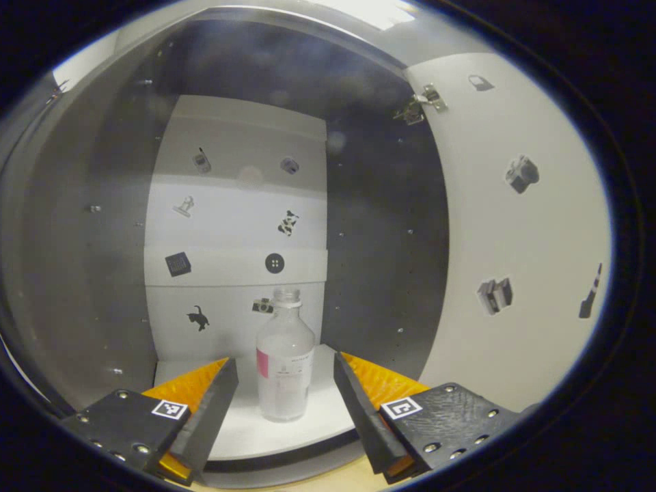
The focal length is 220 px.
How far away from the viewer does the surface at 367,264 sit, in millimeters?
382 millimetres
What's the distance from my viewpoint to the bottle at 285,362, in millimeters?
182 millimetres
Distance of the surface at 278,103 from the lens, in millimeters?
397 millimetres
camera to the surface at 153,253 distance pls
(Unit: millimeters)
279 millimetres
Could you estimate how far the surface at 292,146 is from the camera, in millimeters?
445 millimetres
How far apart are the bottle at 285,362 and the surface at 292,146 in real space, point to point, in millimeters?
469 millimetres
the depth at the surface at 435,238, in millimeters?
270 millimetres
